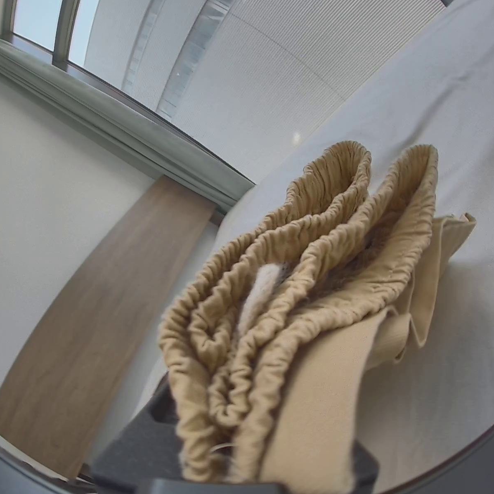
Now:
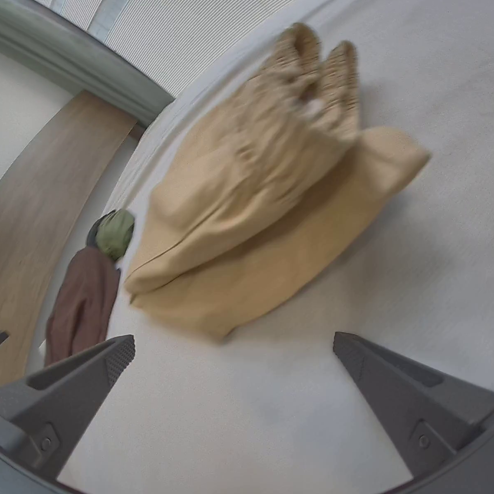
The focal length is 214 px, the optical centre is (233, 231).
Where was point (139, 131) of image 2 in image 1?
[219, 217]
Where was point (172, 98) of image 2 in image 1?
[252, 185]
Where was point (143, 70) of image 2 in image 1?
[221, 157]
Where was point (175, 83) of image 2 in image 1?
[254, 170]
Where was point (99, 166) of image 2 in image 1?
[181, 256]
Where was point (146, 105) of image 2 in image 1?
[225, 191]
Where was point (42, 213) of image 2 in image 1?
[122, 304]
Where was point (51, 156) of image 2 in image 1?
[133, 244]
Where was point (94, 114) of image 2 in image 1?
[174, 201]
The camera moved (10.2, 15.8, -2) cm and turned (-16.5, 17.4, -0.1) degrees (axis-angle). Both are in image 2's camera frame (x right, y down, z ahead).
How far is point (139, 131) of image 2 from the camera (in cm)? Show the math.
Same point in image 1: (219, 217)
Lens distortion: too large to triangulate
Depth ≈ 117.6 cm
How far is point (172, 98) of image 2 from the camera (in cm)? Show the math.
Same point in image 1: (252, 185)
Lens distortion: too large to triangulate
Depth ≈ 106.1 cm
